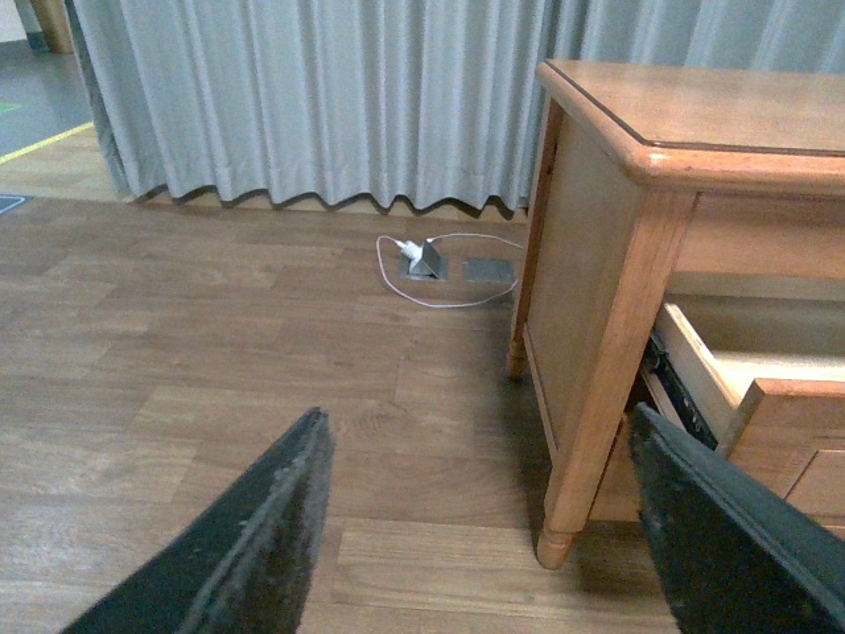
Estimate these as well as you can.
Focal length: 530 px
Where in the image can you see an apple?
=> I can't spot any apple.
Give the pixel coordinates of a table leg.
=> (593, 396)
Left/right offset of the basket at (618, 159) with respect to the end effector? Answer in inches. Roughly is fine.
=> I can't spot any basket.
